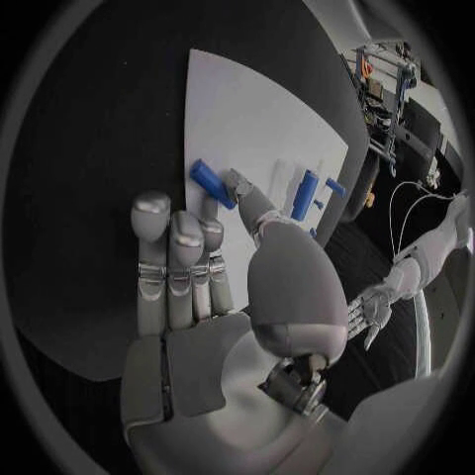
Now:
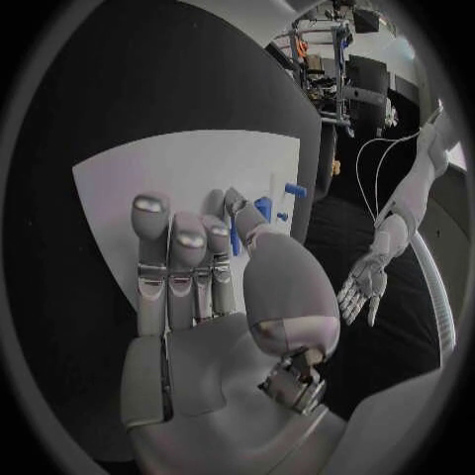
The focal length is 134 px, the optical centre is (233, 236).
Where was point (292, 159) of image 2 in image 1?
[338, 159]
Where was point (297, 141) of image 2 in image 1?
[346, 147]
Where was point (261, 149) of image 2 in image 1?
[319, 132]
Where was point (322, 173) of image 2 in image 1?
[355, 198]
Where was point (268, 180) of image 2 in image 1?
[317, 162]
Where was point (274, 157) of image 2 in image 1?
[326, 146]
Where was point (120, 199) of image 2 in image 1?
[215, 93]
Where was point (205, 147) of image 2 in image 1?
[284, 101]
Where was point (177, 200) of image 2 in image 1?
[255, 126]
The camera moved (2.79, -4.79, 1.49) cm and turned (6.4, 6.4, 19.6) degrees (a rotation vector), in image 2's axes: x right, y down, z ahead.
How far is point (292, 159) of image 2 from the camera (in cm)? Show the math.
Same point in image 1: (338, 159)
Lens distortion: too large to triangulate
Estimated depth: about 26.5 cm
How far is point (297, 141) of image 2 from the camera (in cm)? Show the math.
Same point in image 1: (346, 147)
Lens distortion: too large to triangulate
Estimated depth: about 26.9 cm
